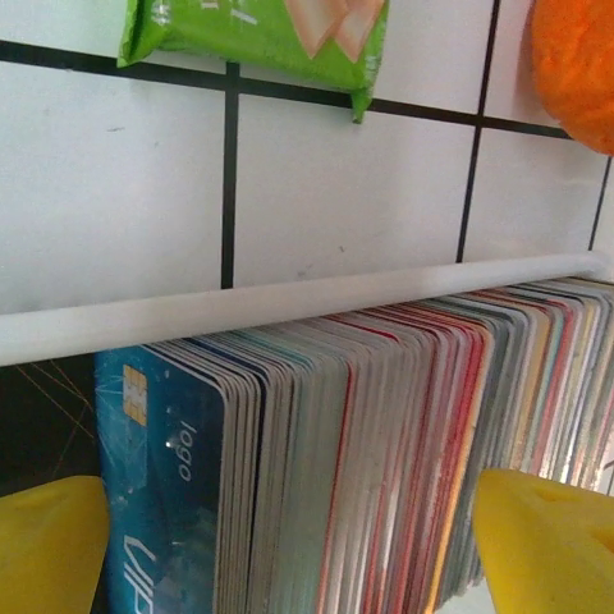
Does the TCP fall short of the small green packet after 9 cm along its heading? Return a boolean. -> false
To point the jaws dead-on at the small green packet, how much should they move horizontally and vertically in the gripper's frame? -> right 1.0 cm, up 7.7 cm
